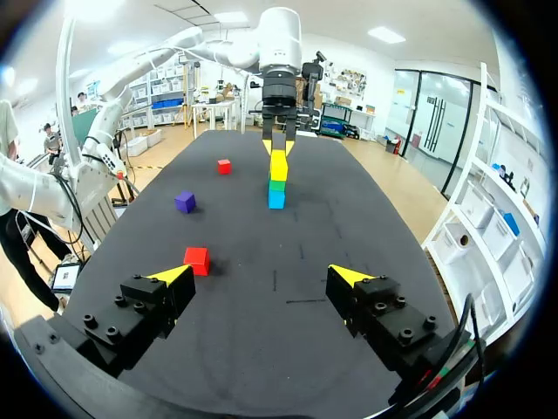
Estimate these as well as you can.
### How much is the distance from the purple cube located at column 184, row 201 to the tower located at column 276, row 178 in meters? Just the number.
0.185

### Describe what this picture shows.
A white robot arm holds its gripper over a stack of coloured blocks on a dark table, with other blocks scattered nearby in a bright workshop or lab.

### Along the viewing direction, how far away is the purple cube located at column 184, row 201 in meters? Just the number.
0.332

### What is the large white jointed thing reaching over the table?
It is a robot arm.

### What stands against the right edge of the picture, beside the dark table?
A white shelving unit

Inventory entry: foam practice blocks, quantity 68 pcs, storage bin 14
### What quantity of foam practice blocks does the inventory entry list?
68 pcs

